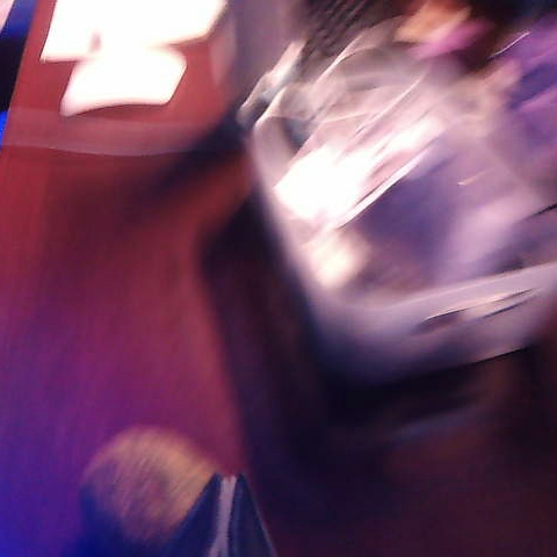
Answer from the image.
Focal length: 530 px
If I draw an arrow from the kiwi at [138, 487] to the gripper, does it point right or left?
Right.

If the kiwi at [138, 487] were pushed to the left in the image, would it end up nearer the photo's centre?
No.

